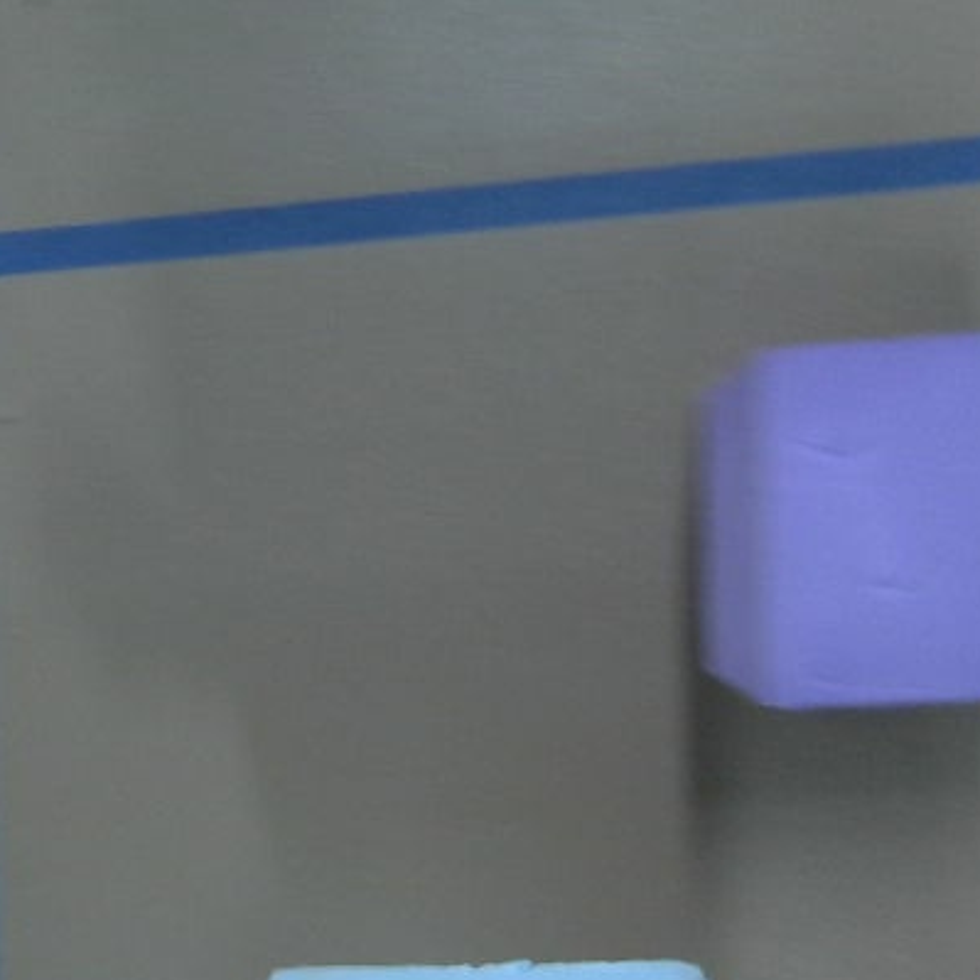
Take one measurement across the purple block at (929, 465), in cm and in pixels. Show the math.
True size ≈ 5.9 cm
Opposite edges: (925, 336), (937, 700)
Size in the image = √((937 − 925)² + (700 − 336)²) = 364 px
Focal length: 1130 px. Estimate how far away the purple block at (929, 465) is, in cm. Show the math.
Distance from the camera = focal length × true size / size in the image = 1130 × 5.9 / 364 = 18.3 cm
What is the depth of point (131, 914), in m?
0.261
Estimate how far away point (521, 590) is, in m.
0.249
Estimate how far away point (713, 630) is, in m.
0.232
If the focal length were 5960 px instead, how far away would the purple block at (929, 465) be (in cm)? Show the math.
Distance from the camera = focal length × true size / size in the image = 5960 × 5.9 / 364 = 96.6 cm
